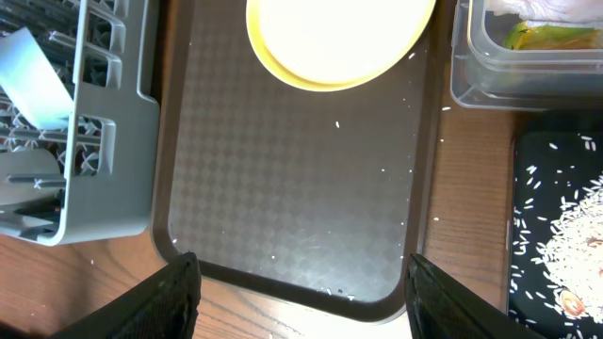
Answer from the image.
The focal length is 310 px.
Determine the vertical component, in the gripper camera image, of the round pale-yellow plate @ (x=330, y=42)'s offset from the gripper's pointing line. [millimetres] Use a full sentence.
Seen from the wrist camera, the round pale-yellow plate @ (x=330, y=42) sits off the gripper axis vertically, at 59 mm up.

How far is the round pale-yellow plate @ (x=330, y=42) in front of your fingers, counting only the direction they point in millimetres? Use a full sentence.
Only counting the approach direction, the round pale-yellow plate @ (x=330, y=42) is forward of the fingertip plane by 259 mm.

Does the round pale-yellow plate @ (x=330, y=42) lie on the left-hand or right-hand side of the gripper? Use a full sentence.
Measured against the claw, the round pale-yellow plate @ (x=330, y=42) lies right.

